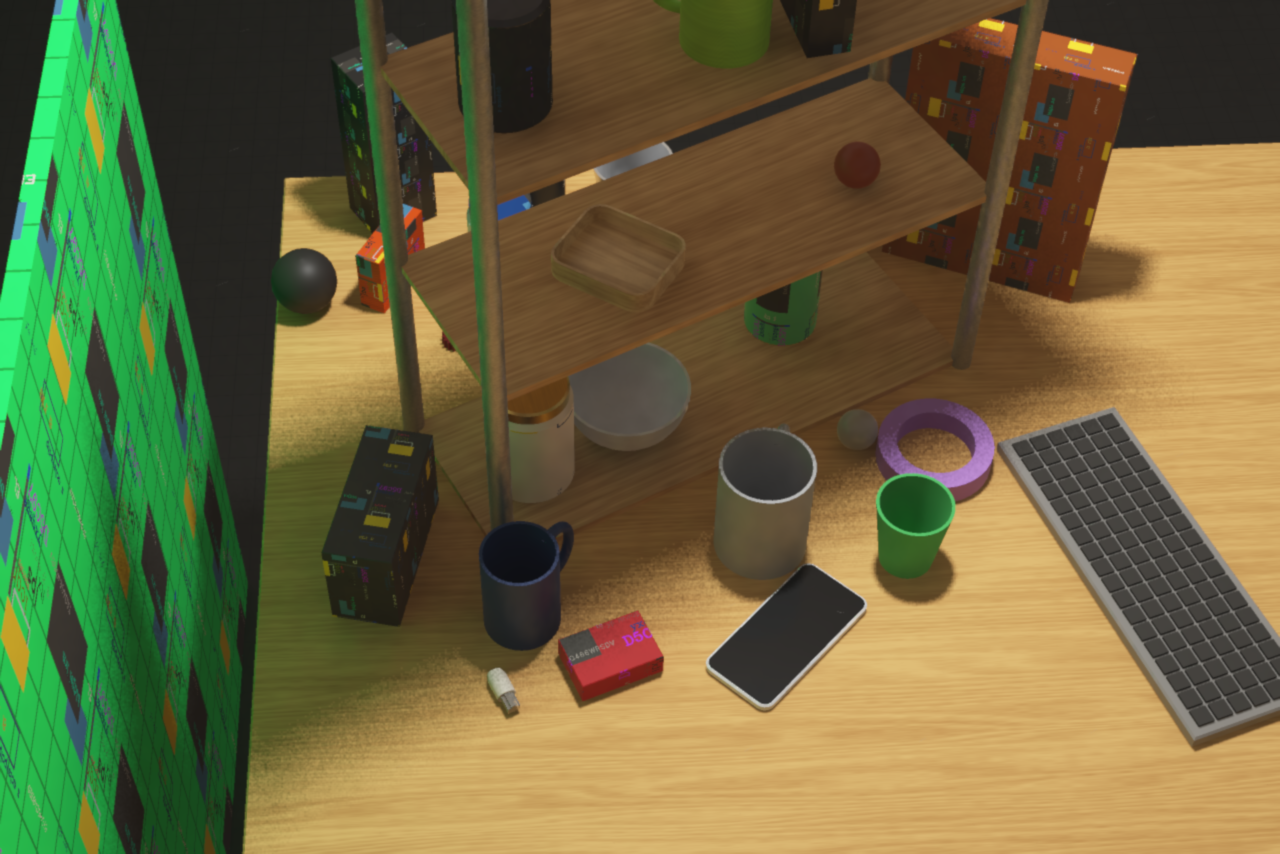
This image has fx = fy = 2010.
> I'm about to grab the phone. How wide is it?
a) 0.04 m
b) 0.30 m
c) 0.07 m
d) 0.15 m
c
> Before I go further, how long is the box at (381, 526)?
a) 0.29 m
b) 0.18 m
b
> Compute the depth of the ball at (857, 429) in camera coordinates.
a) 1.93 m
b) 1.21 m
a
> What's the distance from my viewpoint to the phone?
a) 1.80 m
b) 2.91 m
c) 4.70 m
a
